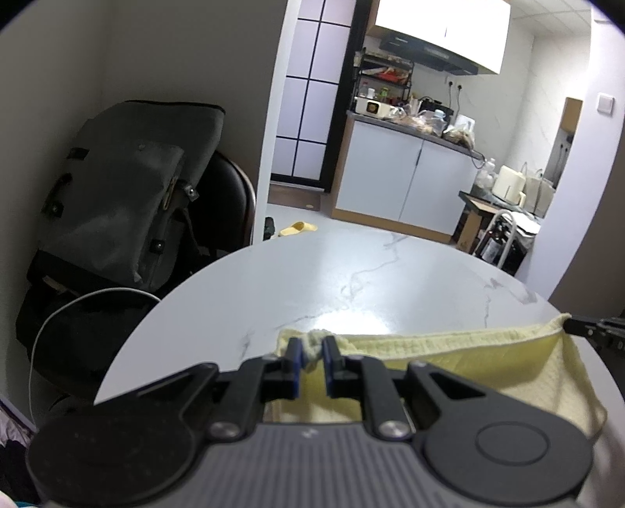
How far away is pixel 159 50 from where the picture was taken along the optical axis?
465 millimetres

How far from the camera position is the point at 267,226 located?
122.2cm

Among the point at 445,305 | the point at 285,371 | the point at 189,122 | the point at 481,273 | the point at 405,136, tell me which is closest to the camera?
the point at 285,371

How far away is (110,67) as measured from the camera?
1.525 feet

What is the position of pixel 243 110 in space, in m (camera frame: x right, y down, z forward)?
(-0.153, -0.386, 0.582)

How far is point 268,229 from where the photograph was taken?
4.007 feet

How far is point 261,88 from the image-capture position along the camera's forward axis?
553mm

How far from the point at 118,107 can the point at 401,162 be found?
68.24 inches

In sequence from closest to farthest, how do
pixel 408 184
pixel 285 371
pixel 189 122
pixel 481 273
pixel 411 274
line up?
pixel 285 371
pixel 411 274
pixel 481 273
pixel 189 122
pixel 408 184

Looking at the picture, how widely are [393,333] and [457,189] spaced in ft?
6.60

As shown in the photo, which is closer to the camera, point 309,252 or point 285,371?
point 285,371

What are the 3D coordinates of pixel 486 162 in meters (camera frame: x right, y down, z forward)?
(1.365, -0.871, 1.806)

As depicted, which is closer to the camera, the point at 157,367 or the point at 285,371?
the point at 285,371

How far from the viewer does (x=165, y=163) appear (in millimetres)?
457

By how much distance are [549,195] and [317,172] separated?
2002 mm

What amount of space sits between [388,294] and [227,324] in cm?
15.9

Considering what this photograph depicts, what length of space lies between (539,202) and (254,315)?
2396 millimetres

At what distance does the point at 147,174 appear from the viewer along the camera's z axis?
0.44 m

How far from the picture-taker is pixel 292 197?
2.27 m

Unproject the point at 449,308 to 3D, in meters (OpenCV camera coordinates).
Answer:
(0.149, 0.036, 0.281)

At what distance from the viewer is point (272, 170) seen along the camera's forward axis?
94.74 inches

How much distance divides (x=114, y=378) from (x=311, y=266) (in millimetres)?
211

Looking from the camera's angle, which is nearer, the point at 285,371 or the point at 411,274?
the point at 285,371
